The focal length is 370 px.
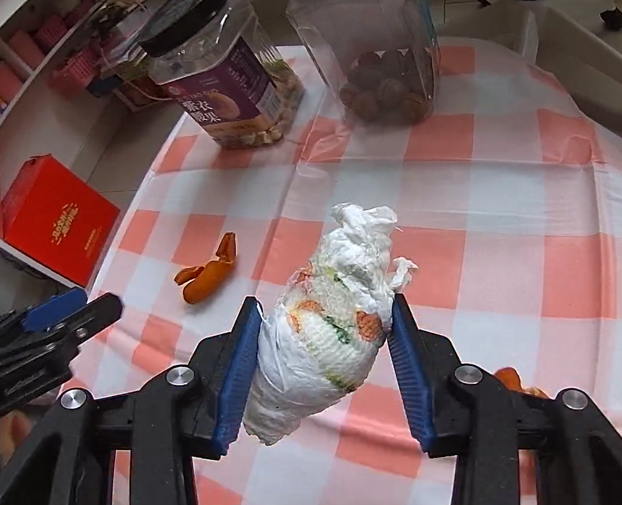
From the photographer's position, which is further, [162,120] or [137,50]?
[162,120]

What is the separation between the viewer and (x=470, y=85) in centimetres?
28.7

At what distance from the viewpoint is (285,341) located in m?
0.104

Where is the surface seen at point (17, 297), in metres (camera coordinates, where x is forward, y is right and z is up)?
(0.946, -0.999, -0.181)

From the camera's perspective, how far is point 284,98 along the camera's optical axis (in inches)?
13.71

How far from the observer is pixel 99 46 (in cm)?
90.9

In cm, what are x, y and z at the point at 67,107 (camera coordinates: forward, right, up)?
(108.1, -93.2, 52.0)

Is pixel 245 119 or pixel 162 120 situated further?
pixel 162 120

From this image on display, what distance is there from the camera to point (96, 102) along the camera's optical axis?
1187 millimetres

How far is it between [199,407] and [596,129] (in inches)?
12.69

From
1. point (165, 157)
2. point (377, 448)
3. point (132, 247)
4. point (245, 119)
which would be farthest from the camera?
point (165, 157)

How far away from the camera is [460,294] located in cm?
22.2

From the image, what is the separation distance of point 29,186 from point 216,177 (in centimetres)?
72.2

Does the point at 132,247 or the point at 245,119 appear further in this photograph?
the point at 132,247

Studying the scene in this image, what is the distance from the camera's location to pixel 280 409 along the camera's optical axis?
0.105 m

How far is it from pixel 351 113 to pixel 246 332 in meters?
0.278

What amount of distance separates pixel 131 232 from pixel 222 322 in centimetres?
20.7

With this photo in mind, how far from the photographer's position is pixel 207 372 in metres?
0.085

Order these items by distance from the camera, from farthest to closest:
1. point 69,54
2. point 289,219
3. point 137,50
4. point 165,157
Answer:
point 69,54
point 137,50
point 165,157
point 289,219

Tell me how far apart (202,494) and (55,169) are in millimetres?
881

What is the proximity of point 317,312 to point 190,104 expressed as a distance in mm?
300

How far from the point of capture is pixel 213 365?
8.7 centimetres

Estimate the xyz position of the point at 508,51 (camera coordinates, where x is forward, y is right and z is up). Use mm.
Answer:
(304, 210, 209)
